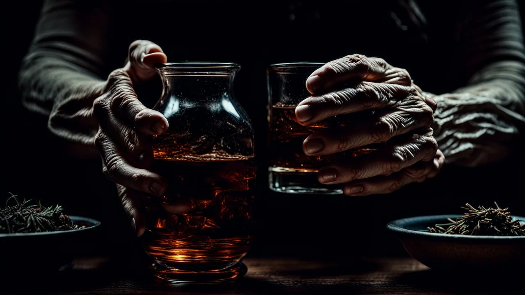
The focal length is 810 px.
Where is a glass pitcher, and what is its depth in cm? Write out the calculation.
Location: (202, 177)
Endpoints: (198, 281), (203, 64)
Span in pixels = √((203 - 198)² + (281 - 64)²) = 217 px
Real span ≈ 20.0 cm
Depth = focal length · real span / span in pixels = 810 · 20.0 / 217 = 74.7 cm
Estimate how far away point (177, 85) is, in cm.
75.1
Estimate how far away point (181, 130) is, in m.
0.732
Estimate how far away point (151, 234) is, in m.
0.752
